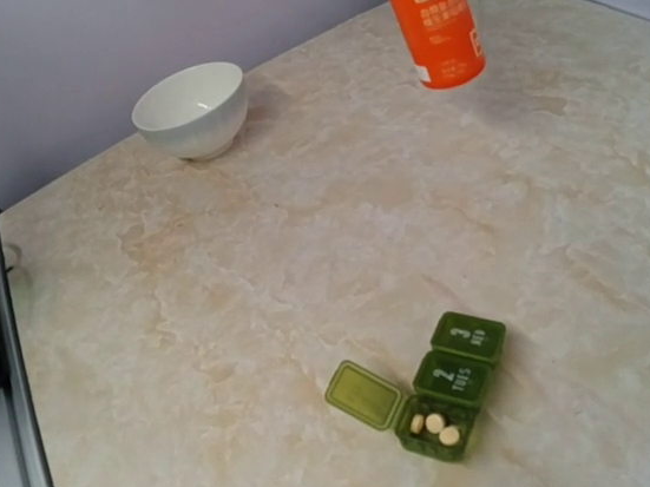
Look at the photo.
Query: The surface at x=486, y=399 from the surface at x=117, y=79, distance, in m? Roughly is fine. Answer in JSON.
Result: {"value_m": 0.56}
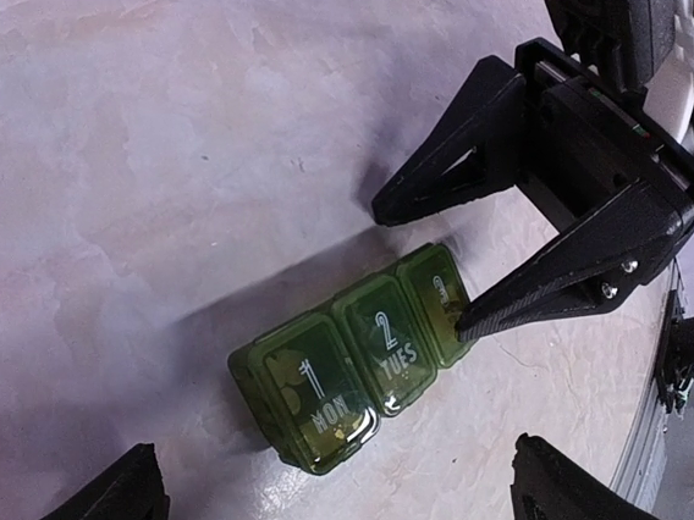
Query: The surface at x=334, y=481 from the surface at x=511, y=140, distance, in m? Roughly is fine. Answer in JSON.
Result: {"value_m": 0.15}
